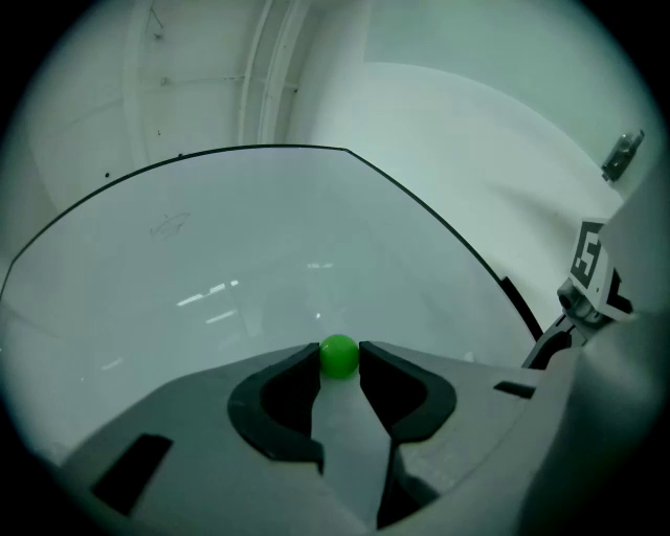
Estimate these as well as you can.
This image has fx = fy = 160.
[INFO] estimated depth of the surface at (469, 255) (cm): 25.4
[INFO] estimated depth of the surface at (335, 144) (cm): 108.1
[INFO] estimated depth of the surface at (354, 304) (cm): 13.2
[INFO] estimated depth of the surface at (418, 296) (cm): 15.5
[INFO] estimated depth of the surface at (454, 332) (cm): 13.8
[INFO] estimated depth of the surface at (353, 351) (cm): 10.3
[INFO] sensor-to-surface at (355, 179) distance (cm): 30.4
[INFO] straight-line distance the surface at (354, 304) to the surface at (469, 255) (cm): 27.7
